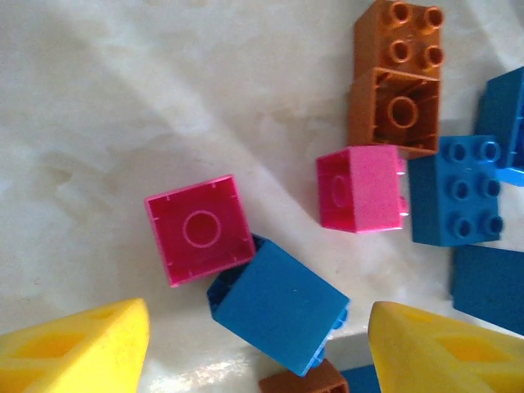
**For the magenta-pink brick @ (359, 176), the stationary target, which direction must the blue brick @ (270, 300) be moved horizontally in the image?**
right

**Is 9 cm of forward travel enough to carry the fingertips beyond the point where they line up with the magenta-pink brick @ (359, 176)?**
yes

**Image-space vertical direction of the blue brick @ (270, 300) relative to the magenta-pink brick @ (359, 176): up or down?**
down

